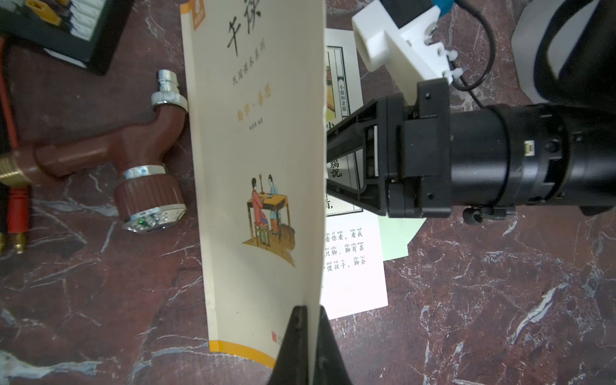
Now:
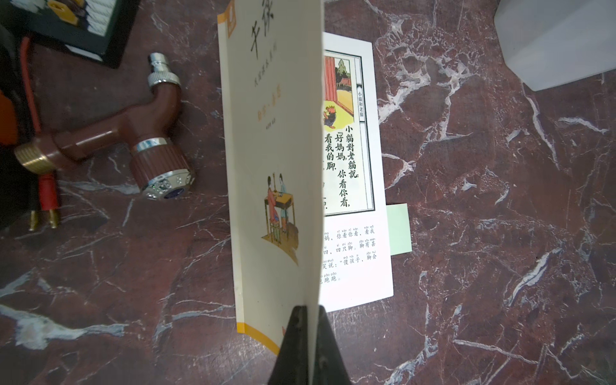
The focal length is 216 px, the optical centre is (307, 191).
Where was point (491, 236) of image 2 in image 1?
[498, 269]
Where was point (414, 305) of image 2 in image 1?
[415, 342]
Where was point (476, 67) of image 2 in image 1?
[490, 90]
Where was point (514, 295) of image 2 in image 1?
[518, 332]
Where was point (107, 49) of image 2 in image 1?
[93, 55]
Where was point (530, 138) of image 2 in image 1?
hidden
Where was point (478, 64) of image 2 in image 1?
[493, 87]
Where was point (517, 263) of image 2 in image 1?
[522, 299]
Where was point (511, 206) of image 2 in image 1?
[519, 238]
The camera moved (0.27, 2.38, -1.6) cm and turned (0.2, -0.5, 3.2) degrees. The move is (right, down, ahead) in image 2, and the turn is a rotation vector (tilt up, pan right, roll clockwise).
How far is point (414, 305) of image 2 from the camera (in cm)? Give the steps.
In image 1: (415, 342)
Lens distortion: small, but non-square pixels can throw off triangulation
Depth ≈ 24.0 cm
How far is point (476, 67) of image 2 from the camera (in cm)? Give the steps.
In image 1: (490, 90)
Lens distortion: small, but non-square pixels can throw off triangulation
Depth ≈ 29.5 cm
